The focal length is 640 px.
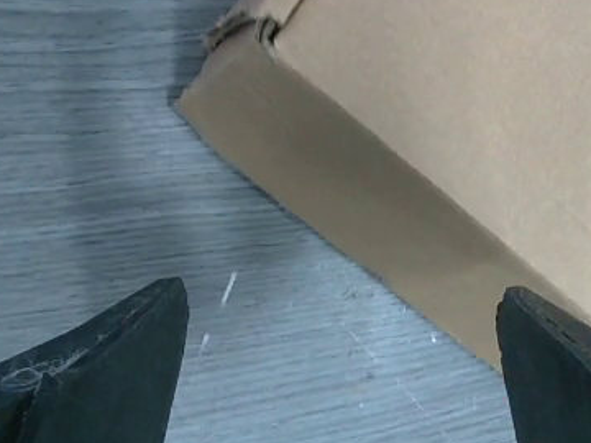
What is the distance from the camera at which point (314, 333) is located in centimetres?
20.3

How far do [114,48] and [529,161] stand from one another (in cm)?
11.1

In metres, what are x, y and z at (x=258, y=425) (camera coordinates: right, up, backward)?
(-0.011, -0.063, -0.201)

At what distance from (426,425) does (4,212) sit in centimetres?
15.0

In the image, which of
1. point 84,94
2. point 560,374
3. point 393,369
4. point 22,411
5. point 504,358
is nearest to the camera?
point 22,411

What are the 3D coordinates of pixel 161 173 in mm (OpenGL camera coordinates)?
(-37, 13, -182)

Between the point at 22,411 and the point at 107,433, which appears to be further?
the point at 107,433

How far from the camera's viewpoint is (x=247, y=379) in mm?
198

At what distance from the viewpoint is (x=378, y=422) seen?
215mm

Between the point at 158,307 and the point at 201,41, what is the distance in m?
0.082

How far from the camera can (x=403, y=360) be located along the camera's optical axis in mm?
215

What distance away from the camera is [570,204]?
0.441 feet

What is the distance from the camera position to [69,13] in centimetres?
16.9

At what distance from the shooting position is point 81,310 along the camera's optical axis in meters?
0.180

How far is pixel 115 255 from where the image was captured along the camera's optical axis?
0.593ft

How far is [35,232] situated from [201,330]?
0.174 feet

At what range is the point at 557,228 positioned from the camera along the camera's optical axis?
0.134 meters

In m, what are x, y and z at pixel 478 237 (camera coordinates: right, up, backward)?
(0.039, -0.003, -0.135)

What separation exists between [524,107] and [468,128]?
0.046ft

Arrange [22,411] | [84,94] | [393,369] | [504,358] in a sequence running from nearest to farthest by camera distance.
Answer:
[22,411] → [504,358] → [84,94] → [393,369]

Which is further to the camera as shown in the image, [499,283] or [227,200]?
[227,200]

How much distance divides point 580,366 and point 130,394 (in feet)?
0.248
